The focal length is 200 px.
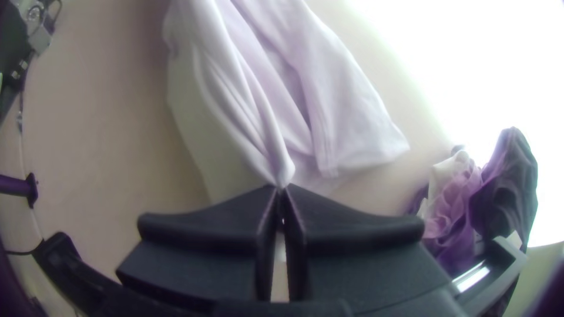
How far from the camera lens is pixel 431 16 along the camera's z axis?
1.095ft

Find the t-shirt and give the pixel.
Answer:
(247,88)

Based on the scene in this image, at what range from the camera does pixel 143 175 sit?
18.2 cm

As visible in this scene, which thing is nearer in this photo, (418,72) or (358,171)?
(358,171)

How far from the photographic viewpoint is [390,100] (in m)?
0.289

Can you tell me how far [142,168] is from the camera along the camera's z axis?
0.184m

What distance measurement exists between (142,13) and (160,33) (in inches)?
2.95

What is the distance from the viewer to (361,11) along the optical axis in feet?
1.120

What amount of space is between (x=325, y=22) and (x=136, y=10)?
33.2 centimetres

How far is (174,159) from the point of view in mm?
196

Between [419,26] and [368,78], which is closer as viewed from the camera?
[368,78]

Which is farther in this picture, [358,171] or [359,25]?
[359,25]

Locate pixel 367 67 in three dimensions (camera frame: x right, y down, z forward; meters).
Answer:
(0.137, -0.108, 0.294)

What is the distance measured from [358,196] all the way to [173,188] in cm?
21.8

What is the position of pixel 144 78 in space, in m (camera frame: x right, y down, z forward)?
(-0.178, -0.072, 0.208)

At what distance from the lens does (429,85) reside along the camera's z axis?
336 mm

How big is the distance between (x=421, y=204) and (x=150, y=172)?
0.349 metres

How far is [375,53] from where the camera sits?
31.1 centimetres
